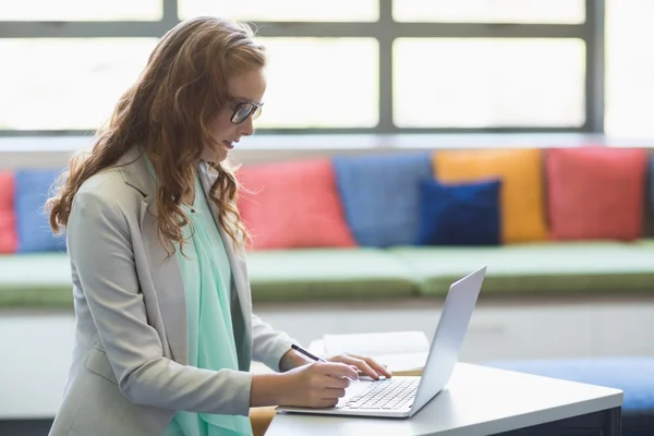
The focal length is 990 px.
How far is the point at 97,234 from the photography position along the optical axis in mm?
1633

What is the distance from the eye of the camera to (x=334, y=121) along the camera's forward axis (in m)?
4.95

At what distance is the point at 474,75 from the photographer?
5.00m

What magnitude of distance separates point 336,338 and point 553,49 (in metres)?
3.22

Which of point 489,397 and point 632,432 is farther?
point 632,432

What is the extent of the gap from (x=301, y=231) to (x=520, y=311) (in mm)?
1023

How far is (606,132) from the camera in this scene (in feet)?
16.6

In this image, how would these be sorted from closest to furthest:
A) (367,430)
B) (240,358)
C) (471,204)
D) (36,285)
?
(367,430) < (240,358) < (36,285) < (471,204)

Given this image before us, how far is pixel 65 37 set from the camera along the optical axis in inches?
187

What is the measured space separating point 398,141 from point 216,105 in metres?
3.06

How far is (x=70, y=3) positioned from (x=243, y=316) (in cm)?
321

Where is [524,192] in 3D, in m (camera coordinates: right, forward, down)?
(0.90, 4.50, -0.12)

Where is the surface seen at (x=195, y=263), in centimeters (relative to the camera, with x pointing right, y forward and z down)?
(-25, 185, 8)

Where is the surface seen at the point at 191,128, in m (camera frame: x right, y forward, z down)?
(-0.24, 1.72, -0.16)

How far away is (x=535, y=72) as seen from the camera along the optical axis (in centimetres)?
502

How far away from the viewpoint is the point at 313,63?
4887 millimetres

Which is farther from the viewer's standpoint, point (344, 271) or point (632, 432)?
point (344, 271)

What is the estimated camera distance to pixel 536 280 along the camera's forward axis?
3.80 meters

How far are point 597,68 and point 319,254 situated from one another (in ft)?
6.13

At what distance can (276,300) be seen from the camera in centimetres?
372

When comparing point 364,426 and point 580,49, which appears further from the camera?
point 580,49

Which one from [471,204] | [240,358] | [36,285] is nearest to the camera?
[240,358]

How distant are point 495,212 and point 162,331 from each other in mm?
2853
